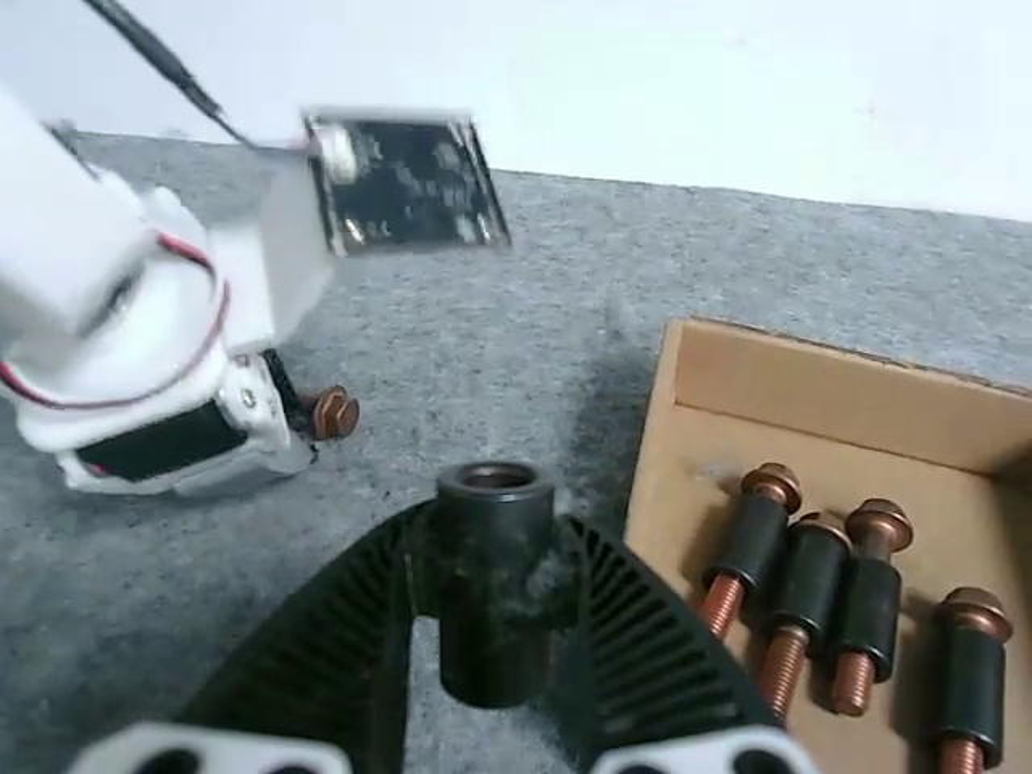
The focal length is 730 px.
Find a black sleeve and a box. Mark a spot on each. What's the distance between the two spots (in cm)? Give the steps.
Black sleeve: pixel (489, 589), depth ~ 10.4 cm
Box: pixel (837, 397), depth ~ 26.8 cm
Gap across the image ~ 12.1 cm
Depth gap = 26.8 - 10.4 = 16.4 cm
Distance = sqrt(gap across the image**2 + depth gap**2) = sqrt(12.1**2 + 16.4**2) = 20.4 cm
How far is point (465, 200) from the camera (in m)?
0.158
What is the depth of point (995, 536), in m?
0.257
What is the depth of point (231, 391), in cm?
17.5
